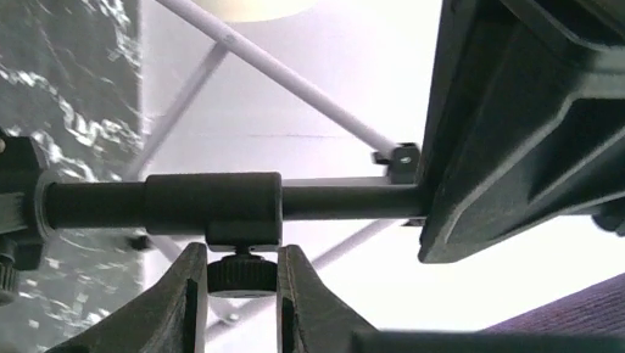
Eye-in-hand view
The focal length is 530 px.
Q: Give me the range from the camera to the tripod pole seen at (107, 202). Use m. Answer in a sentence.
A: The camera is separated from the tripod pole seen at (107, 202) by 0.147 metres.
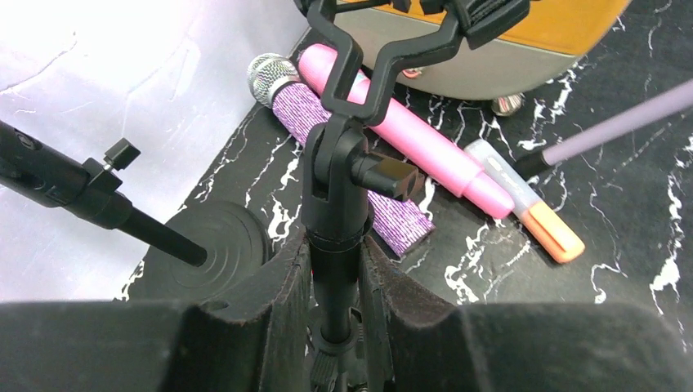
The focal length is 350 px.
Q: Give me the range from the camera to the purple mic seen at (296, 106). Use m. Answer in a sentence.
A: The camera is separated from the purple mic seen at (296, 106) by 0.313 metres.
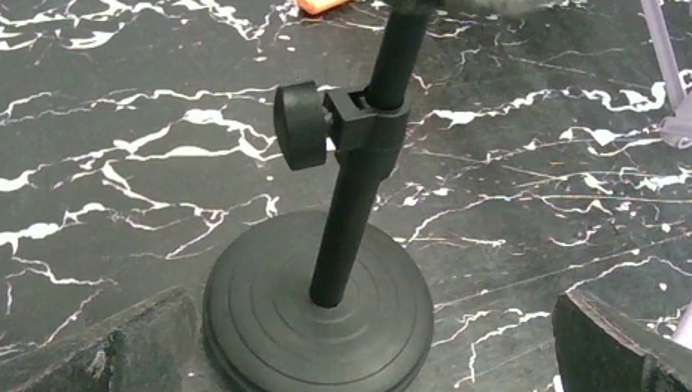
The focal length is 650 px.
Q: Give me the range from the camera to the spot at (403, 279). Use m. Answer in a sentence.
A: The camera is separated from the spot at (403, 279) by 0.330 metres.
